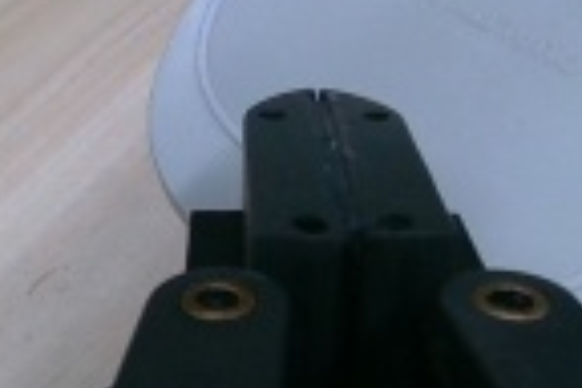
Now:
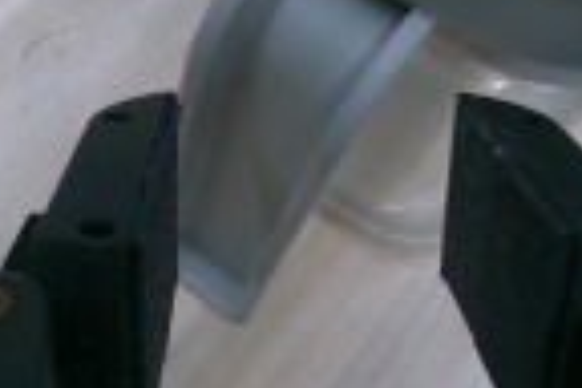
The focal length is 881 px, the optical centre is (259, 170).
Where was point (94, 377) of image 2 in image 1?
on the gripper
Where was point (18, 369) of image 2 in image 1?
on the gripper
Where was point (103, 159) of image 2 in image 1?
on the gripper
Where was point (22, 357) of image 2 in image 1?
on the gripper
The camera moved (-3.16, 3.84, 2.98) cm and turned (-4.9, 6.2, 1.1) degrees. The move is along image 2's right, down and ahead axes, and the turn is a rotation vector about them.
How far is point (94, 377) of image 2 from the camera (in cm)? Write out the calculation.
Same point in image 1: it moves with the camera, so can't triangulate
Depth ≈ 8.2 cm
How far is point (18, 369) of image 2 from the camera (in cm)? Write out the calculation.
Same point in image 1: it moves with the camera, so can't triangulate
Depth ≈ 6.8 cm
